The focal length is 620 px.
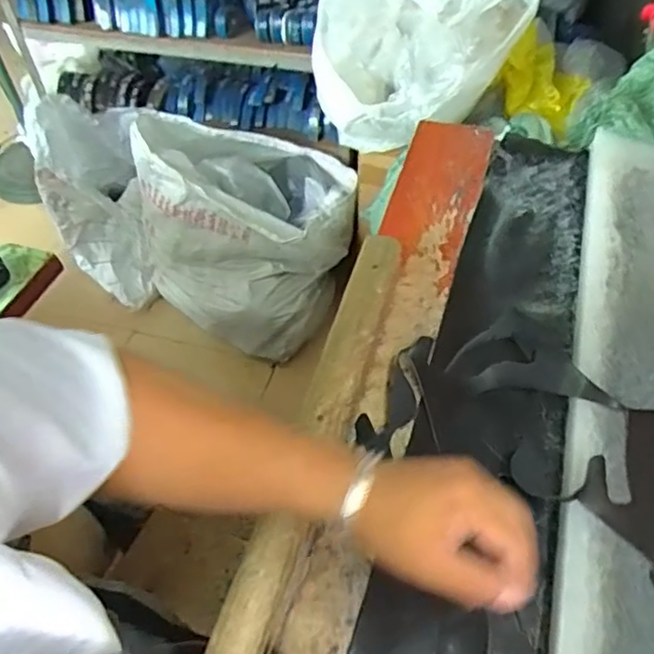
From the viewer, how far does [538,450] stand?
22.39 inches

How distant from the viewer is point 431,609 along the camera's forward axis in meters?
0.48

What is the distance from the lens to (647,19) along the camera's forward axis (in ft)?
4.30

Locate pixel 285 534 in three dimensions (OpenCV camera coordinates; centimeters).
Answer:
(-3.2, 16.0, 47.8)

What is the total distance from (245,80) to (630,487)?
5.531ft

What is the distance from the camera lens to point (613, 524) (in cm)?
48.9

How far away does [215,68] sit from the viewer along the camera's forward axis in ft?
6.04

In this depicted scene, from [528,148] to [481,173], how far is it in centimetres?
9.7

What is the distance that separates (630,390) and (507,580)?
0.920ft

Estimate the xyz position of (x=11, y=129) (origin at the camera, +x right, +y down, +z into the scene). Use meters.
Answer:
(-1.121, -0.701, 2.217)

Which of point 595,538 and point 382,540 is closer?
point 382,540

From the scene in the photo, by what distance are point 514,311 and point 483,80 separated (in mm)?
954

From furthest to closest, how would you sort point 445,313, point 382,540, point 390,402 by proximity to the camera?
point 445,313 > point 390,402 > point 382,540

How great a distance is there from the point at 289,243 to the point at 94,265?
0.63 m

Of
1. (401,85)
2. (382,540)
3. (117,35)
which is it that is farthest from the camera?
(117,35)

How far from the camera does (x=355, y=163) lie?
5.860 feet

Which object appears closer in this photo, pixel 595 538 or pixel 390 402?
pixel 595 538

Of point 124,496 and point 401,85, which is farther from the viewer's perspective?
point 401,85

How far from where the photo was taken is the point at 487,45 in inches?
55.00

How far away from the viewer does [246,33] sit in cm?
163.2

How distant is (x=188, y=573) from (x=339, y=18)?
4.160 feet

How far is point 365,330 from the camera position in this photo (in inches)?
23.67

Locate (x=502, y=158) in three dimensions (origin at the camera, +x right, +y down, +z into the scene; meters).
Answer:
(0.242, -0.231, 0.843)
